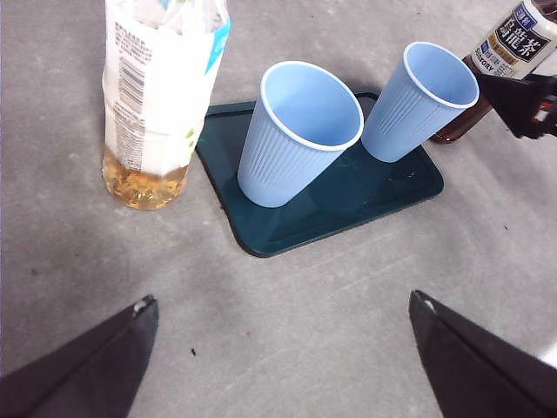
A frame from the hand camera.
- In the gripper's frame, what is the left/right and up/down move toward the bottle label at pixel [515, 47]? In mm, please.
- Move 228 mm to the right and 84 mm up.
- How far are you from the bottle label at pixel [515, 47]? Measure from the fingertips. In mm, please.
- That's about 401 mm.
